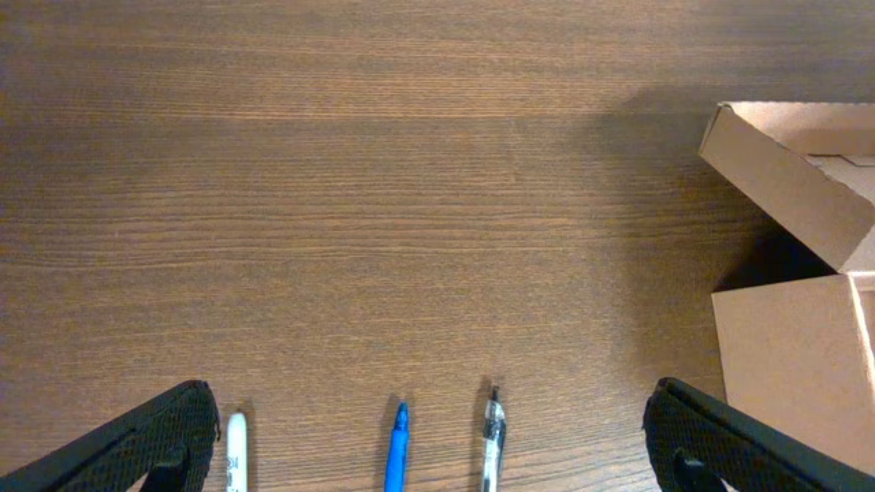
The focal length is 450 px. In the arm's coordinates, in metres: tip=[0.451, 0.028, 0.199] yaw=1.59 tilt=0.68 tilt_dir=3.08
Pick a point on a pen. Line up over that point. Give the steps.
Pen: at (397, 463)
Spot straight below the gripper: (416, 365)
Gap right in the picture: about -0.011 m
Gap up in the picture: about -0.060 m
Picture right, in the arm's axes = (cos(yaw), sin(yaw)) = (cos(1.59), sin(1.59)) = (-0.019, 1.000)
Picture up, in the arm's axes = (-sin(yaw), cos(yaw)) = (-1.000, -0.019)
Move = gap right * picture right + gap up * picture up = -0.011 * (-0.019, 1.000) + (-0.060) * (-1.000, -0.019) = (0.060, -0.010) m
Target = tip + move = (0.451, 0.028) + (0.060, -0.010) = (0.511, 0.018) m
Distance to move = sqrt(0.060^2 + (-0.010)^2) = 0.061 m
Lined up before the move (within 0.02 m)? 0.061 >= 0.02, so no
